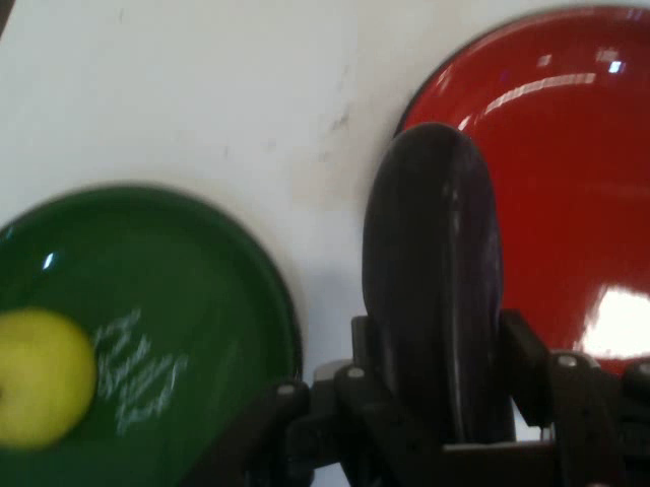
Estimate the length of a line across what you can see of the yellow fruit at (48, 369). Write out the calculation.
Actual span ~ 7.0 cm
Opposite edges: (48, 311), (48, 445)
Span in the image = 445 - 311 = 134 px
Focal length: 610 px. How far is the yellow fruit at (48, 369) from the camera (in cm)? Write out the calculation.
Depth = focal length * actual span / span in the image = 610 * 7.0 / 134 = 31.9 cm
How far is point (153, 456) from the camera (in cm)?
34.3
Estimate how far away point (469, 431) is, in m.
0.156
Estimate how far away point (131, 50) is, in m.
0.432
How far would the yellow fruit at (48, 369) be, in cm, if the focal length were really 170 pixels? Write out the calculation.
Depth = focal length * actual span / span in the image = 170 * 7.0 / 134 = 8.9 cm
